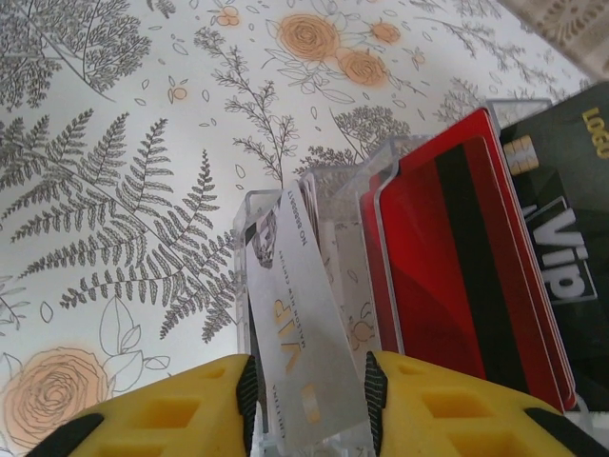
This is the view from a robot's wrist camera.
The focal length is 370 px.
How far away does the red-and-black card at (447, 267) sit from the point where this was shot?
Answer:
118 millimeters
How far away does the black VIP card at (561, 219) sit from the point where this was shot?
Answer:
108 millimeters
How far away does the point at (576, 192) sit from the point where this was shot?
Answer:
107 millimeters
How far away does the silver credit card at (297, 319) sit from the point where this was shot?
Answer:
131 millimeters
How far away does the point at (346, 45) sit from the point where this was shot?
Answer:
244 millimeters
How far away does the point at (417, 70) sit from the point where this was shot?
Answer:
248 millimeters
